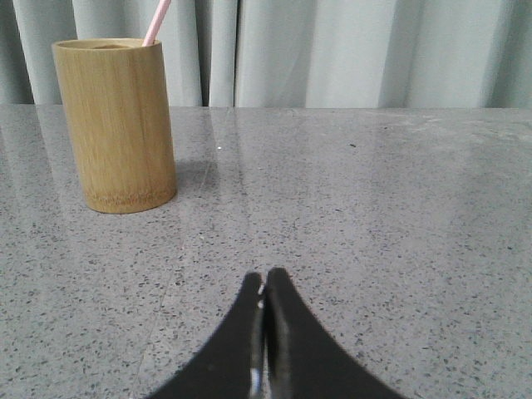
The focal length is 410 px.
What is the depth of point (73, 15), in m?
0.656
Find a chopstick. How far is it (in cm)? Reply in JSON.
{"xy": [156, 22], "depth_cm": 33.4}
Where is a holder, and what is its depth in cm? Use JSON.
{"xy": [117, 125], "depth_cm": 30.1}
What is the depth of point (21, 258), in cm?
27.8
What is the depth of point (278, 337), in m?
0.080
